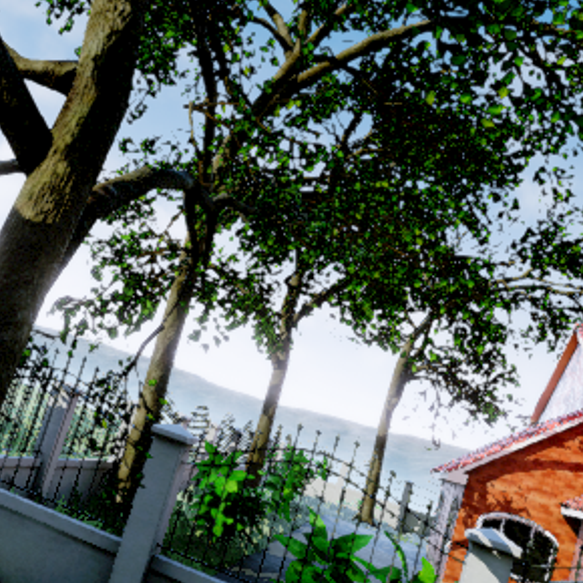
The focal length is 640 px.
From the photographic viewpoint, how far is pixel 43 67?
2316 millimetres

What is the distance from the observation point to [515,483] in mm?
19177

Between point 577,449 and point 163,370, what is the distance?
483 inches

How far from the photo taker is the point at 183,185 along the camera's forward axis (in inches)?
142

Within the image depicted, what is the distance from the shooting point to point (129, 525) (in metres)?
6.73

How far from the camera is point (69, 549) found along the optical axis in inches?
270

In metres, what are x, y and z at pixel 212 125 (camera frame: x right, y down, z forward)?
(-1.50, -2.94, 11.38)

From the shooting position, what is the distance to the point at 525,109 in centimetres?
326

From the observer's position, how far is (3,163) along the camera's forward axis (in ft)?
9.47

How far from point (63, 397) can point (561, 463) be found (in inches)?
562

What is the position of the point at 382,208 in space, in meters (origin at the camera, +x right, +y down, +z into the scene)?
(1.34, -1.33, 10.74)

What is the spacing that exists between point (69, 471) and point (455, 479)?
38.0ft

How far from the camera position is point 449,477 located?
19.1 metres

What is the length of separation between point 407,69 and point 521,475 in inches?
451

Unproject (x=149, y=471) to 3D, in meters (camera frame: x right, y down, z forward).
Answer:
(-1.59, 1.98, 6.85)

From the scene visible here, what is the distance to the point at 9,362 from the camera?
1.88 metres
